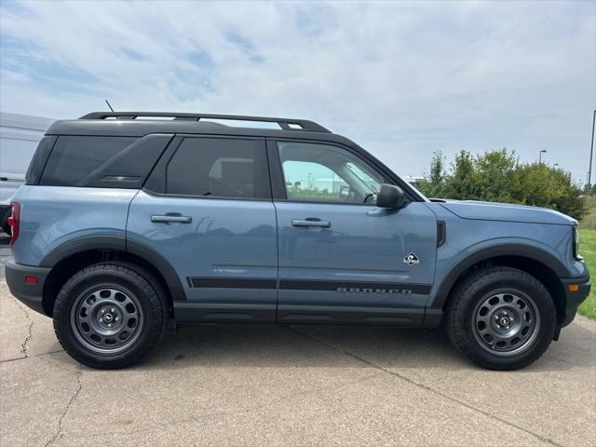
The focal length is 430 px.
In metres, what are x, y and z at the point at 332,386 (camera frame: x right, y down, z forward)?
(0.26, 1.21, 3.20)

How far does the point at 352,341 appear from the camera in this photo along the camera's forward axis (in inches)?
161

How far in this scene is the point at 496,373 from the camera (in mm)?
3494

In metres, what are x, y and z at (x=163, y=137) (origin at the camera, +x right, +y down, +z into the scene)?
(-1.11, -0.71, 3.52)

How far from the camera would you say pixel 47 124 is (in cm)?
1007

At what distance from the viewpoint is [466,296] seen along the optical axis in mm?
3469

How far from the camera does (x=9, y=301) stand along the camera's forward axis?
17.0 feet

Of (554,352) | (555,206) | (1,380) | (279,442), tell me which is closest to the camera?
(279,442)

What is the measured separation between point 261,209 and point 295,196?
0.32 meters

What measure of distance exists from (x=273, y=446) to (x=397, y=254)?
5.51 feet

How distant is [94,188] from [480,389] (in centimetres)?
337

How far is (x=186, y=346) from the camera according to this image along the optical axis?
3.90 m

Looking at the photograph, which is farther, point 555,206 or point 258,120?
point 555,206

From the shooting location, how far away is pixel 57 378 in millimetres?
3273

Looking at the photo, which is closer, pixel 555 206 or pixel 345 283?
pixel 345 283

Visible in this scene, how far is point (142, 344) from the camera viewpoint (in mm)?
3414

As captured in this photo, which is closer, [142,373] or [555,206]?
[142,373]

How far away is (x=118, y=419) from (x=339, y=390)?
150 centimetres

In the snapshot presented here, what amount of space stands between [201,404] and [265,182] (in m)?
1.72

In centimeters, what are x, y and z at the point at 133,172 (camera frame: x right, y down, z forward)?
(-133, -41, 347)

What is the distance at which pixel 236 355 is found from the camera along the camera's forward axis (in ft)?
12.2

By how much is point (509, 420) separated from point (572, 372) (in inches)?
47.6

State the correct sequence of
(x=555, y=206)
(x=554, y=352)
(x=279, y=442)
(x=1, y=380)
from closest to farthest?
1. (x=279, y=442)
2. (x=1, y=380)
3. (x=554, y=352)
4. (x=555, y=206)
